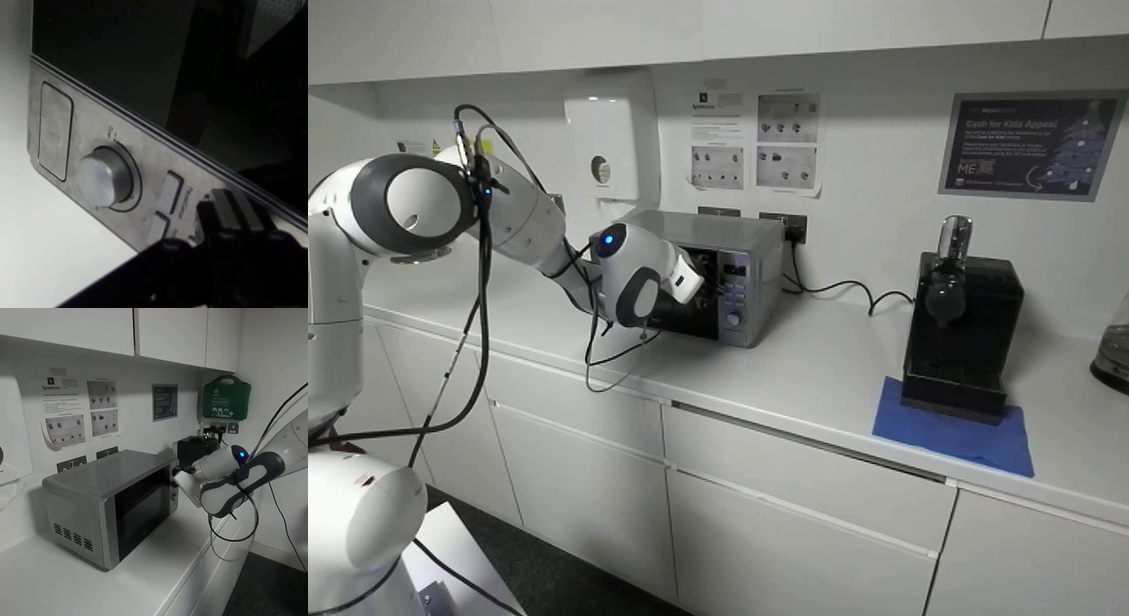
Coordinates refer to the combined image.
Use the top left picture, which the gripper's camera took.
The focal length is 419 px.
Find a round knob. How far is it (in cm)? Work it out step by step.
Pixel: (105, 177)
Edge pixels: (90, 153), (122, 202)
Size in the image = √((122 - 90)² + (202 - 153)²) = 59 px
Real size ≈ 3.1 cm
Distance = focal length · real size / size in the image = 419 · 3.1 / 59 = 22.0 cm
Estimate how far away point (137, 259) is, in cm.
11.5
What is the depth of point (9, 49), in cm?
24.3
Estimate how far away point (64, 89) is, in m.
0.23
